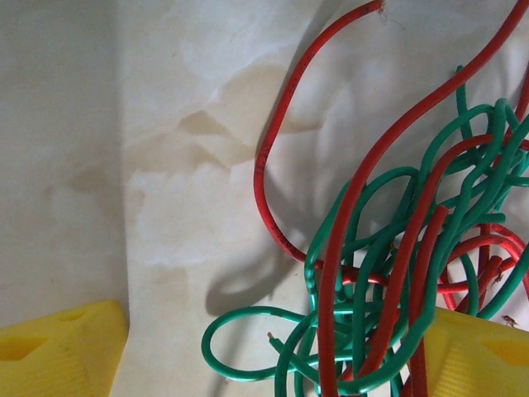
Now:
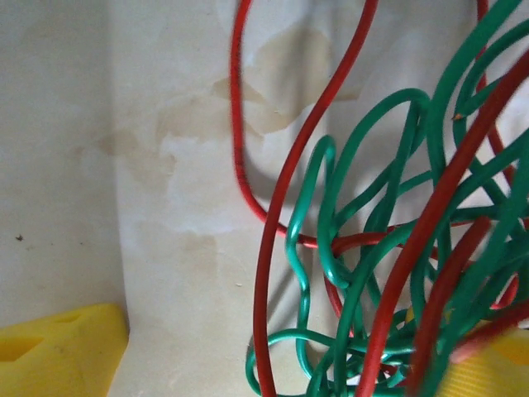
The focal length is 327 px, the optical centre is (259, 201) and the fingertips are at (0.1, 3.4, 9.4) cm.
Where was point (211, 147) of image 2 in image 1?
[179, 181]
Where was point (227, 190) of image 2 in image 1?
[196, 222]
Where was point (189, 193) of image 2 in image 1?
[159, 226]
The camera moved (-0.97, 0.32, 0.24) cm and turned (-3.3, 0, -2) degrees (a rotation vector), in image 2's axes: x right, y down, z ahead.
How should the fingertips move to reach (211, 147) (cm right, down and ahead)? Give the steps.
Match in image 1: (179, 181)
Lens distortion: small
Corrected for the turn = (179, 181) rotated by (3.3, 0, 2) degrees = (180, 159)
Parallax in x = 180 - 211 = -31 px
Pixels from centre = 180 - 259 = -79 px
Depth = (focal length * move right - pixels from centre * move ahead) / parallax = (327 * (-0.97) - (-79) * 0.24) / (-31) = (-317.19 - (-18.96)) / (-31) = -298.23 / (-31) = 9.6 cm
Right of the camera = (x - centre x) * depth / focal length = (211 - 259) * 9.6 / 327 = -1.4 cm
Down from the camera = (y - centre y) * depth / focal length = (147 - 201) * 9.6 / 327 = -1.6 cm
From the fingertips = (right, down, depth) - fingertips = (-1.4, -1.6, 9.6) - (0.1, 3.4, 9.4) = (-1.5, -5.0, 0.2) cm
Would the fingertips close on that exact spot? no
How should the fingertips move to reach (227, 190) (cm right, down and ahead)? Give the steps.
Match in image 1: (196, 222)
Lens distortion: small
Corrected for the turn = (196, 222) rotated by (3.3, 0, 2) degrees = (196, 201)
Parallax in x = 196 - 227 = -31 px
Pixels from centre = 196 - 259 = -63 px
Depth = (focal length * move right - pixels from centre * move ahead) / parallax = (327 * (-0.97) - (-63) * 0.24) / (-31) = (-317.19 - (-15.12)) / (-31) = -302.07 / (-31) = 9.7 cm
Right of the camera = (x - centre x) * depth / focal length = (227 - 259) * 9.7 / 327 = -0.9 cm
Down from the camera = (y - centre y) * depth / focal length = (190 - 201) * 9.7 / 327 = -0.3 cm
From the fingertips = (right, down, depth) - fingertips = (-0.9, -0.3, 9.7) - (0.1, 3.4, 9.4) = (-1.0, -3.7, 0.3) cm
Would the fingertips close on that exact spot? no
